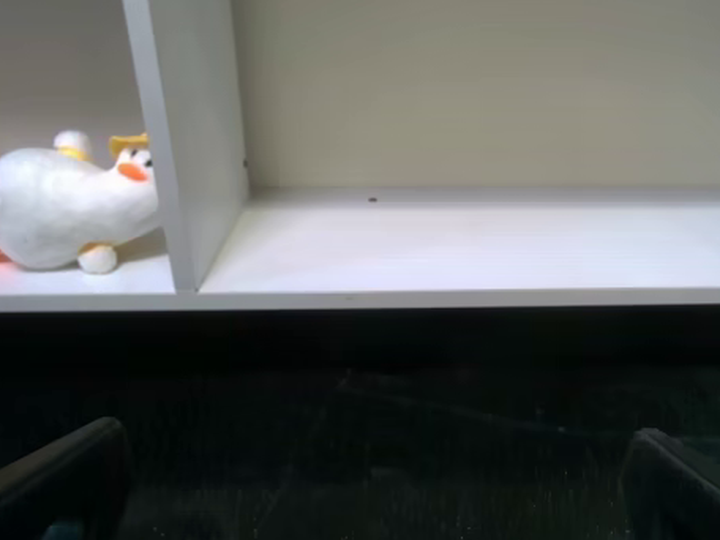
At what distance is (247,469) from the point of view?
0.31 metres

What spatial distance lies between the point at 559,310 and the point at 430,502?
23.1cm

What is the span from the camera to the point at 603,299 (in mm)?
321

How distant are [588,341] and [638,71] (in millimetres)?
233

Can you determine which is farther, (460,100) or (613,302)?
(460,100)

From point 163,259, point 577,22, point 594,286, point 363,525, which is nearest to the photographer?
point 363,525

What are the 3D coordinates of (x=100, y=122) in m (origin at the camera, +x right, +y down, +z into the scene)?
(-0.215, -0.122, 0.435)

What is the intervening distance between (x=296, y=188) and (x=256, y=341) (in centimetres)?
14.9

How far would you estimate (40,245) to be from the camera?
0.33 m

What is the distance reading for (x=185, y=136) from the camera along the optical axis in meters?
0.31

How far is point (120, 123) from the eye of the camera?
0.44 m

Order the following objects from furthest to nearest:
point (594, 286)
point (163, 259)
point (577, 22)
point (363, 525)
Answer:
1. point (577, 22)
2. point (163, 259)
3. point (594, 286)
4. point (363, 525)

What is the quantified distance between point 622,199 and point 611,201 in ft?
0.04

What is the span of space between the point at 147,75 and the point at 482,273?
0.23 m

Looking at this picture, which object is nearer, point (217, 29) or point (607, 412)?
point (607, 412)

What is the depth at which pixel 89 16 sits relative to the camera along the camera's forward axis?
0.40 metres

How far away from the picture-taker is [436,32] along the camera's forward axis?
16.56 inches

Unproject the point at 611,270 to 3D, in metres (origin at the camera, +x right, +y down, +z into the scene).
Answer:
(0.167, 0.001, 0.337)

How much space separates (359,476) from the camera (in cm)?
30.4

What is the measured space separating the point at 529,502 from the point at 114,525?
9.85 inches

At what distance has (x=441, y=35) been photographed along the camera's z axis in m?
0.42

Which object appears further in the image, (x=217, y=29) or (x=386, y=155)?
(x=386, y=155)

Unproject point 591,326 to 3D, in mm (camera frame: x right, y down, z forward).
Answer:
(197, 48, 432)
